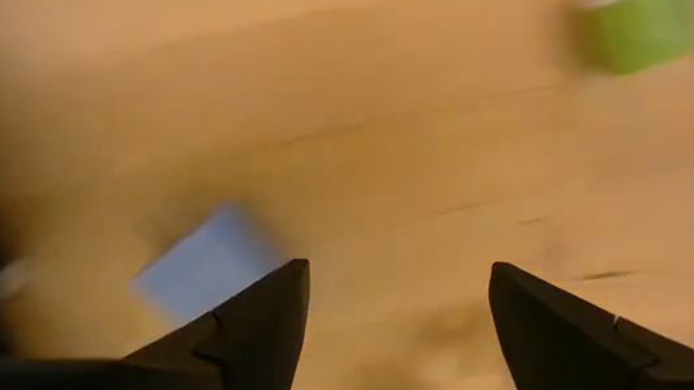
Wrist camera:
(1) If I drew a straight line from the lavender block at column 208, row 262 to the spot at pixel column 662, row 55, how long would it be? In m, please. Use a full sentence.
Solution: The spot at pixel column 662, row 55 lies at a distance from the lavender block at column 208, row 262 of about 0.206 m.
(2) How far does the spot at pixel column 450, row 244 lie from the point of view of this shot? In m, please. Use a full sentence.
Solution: The spot at pixel column 450, row 244 sits 0.199 m from the camera.
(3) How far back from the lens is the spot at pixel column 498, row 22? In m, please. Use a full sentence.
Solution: The distance from the camera to the spot at pixel column 498, row 22 is 0.172 m.
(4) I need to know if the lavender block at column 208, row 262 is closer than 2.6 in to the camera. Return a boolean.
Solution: False
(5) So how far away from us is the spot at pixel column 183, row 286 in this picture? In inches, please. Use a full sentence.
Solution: The depth of the spot at pixel column 183, row 286 is 6.5 in.
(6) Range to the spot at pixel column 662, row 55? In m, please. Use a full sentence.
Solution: The spot at pixel column 662, row 55 lies at roughly 0.174 m from the camera.
